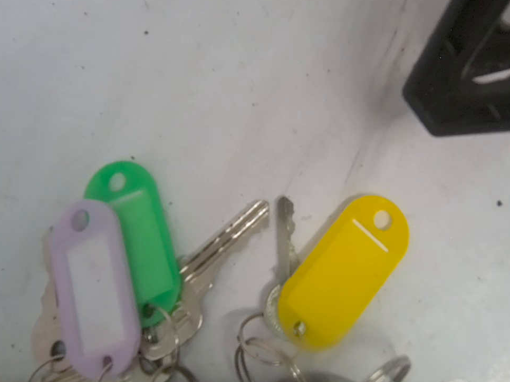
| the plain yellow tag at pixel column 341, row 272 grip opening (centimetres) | 2.2 |
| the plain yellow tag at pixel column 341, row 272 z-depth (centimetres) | 10.5 |
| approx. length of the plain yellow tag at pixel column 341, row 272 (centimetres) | 4.8 |
